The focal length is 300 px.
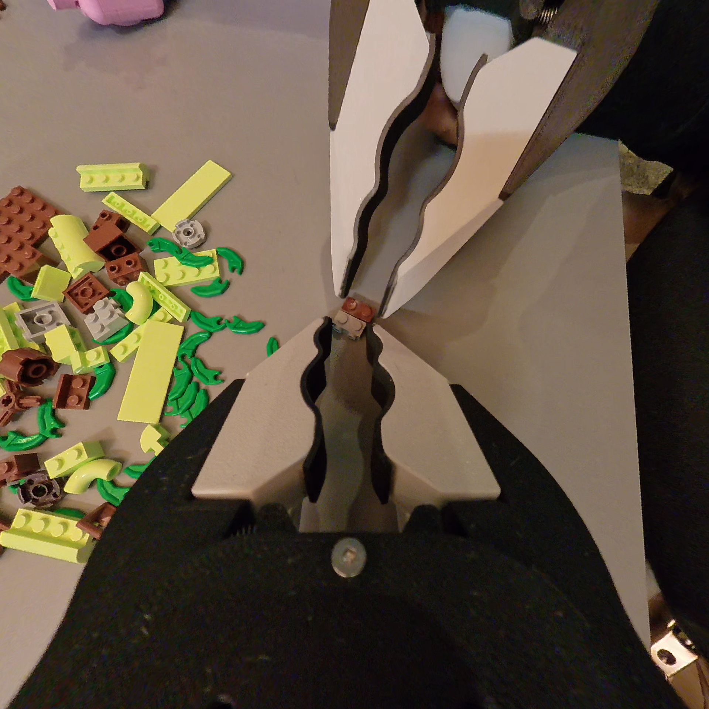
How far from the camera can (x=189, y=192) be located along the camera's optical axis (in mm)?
167

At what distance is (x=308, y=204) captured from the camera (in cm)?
17.2

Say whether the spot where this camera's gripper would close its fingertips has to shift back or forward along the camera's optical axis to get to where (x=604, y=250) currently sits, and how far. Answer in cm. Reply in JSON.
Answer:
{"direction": "forward", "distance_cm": 2.0}

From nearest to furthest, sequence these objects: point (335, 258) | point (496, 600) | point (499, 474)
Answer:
point (496, 600) → point (499, 474) → point (335, 258)

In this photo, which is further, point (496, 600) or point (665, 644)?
point (665, 644)

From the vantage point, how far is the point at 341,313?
0.494 feet

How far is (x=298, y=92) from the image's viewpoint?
0.19 metres

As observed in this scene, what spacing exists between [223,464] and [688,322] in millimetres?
210

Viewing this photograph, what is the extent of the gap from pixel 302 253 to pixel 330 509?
13.1cm

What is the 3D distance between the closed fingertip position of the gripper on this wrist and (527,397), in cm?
9.6

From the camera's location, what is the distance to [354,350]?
0.15m

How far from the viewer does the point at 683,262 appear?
154 millimetres

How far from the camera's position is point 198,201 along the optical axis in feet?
0.55

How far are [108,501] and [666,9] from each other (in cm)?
34.3

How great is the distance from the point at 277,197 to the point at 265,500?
0.542 ft

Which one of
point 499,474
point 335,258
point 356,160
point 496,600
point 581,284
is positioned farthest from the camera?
point 581,284

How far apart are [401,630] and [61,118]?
0.949 feet

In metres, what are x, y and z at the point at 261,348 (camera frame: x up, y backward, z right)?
(0.003, -0.152, -0.047)

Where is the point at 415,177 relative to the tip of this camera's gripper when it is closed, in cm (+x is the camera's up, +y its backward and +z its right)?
(9.2, -2.6, 3.7)

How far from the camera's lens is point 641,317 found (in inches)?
6.37

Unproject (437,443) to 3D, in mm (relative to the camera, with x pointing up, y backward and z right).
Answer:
(-22, -75, 21)

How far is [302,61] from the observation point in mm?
196

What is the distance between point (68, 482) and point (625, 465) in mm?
256

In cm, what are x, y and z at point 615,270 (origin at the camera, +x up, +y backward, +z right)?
(4.8, -17.0, 14.9)

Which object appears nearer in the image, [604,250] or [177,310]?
[177,310]

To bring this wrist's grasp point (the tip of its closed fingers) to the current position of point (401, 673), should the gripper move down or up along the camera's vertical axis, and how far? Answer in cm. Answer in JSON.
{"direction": "down", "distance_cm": 5.6}

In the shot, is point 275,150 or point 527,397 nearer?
point 527,397
